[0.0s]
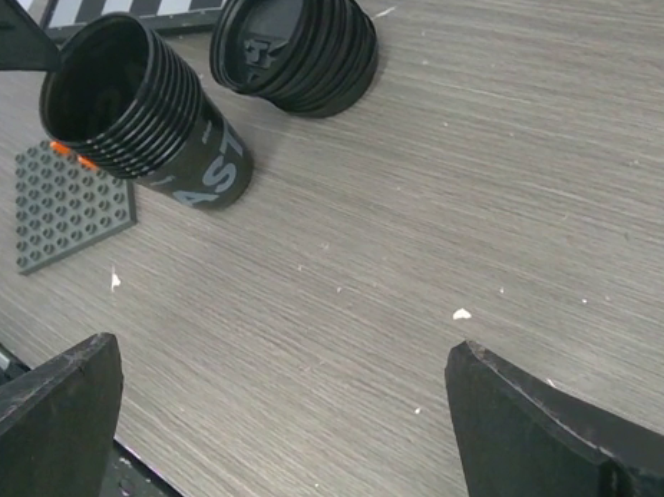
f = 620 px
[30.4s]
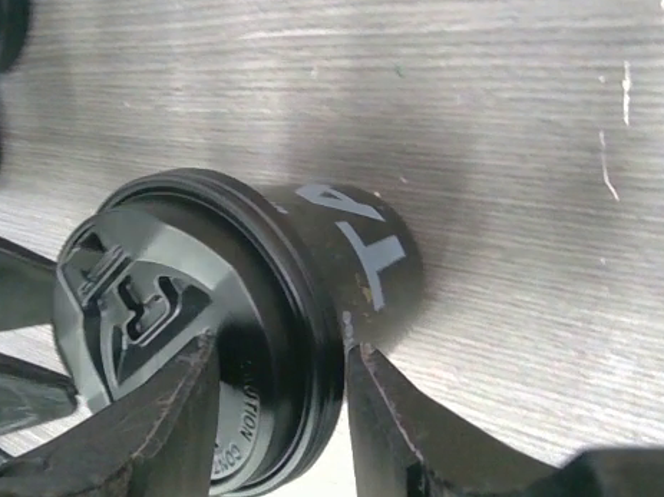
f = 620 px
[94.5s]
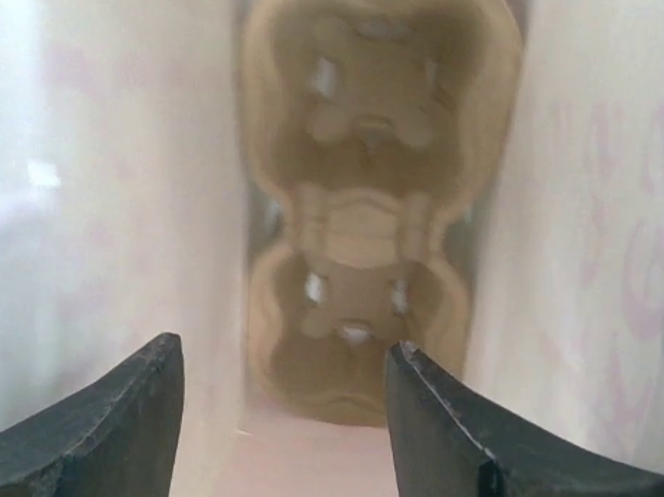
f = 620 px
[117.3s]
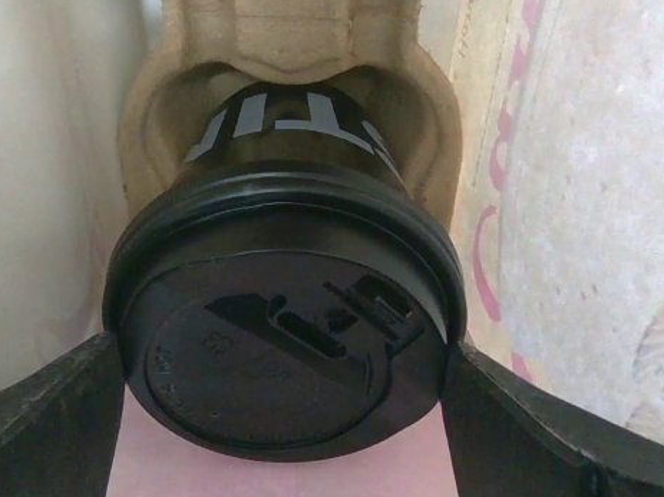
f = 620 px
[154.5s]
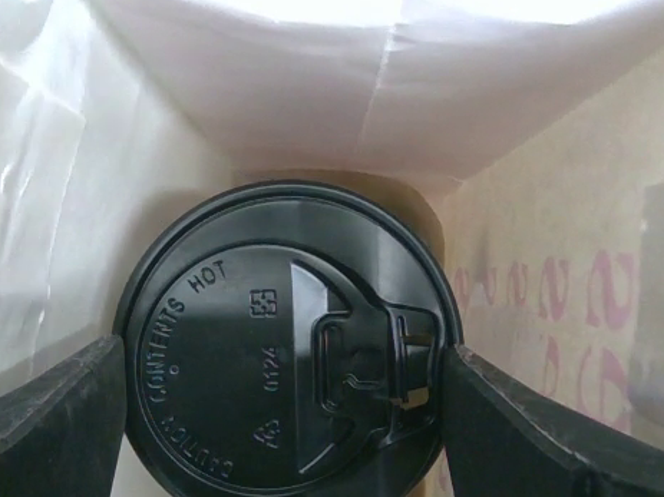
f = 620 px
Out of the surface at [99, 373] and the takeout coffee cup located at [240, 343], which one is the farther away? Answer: takeout coffee cup located at [240, 343]
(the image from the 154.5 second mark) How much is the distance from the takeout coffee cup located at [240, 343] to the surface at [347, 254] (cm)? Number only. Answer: 3
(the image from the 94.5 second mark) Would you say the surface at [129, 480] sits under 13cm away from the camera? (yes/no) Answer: yes
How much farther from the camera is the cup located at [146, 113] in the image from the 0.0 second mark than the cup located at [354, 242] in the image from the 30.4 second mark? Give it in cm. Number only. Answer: 17
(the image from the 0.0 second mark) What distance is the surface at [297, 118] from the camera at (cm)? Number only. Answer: 47
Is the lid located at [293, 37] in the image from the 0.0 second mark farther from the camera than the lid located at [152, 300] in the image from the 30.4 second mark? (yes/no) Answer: yes
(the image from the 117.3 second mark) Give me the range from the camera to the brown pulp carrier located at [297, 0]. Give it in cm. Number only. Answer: 18
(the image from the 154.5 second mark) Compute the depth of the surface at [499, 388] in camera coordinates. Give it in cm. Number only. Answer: 11
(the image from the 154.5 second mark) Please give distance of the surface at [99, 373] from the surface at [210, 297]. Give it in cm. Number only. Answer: 3
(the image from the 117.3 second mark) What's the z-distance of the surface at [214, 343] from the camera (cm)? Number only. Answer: 13
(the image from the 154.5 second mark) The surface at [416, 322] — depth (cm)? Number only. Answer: 14
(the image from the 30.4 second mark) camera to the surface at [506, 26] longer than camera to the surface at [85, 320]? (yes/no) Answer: yes
